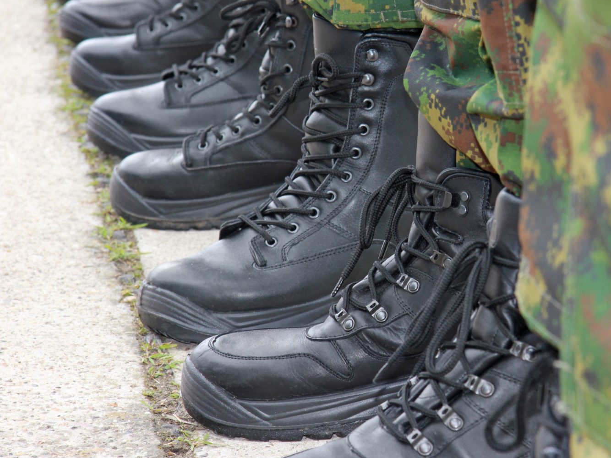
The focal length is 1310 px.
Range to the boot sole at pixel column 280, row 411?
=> approx. 103.7 cm
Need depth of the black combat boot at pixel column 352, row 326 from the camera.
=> approx. 103.5 cm
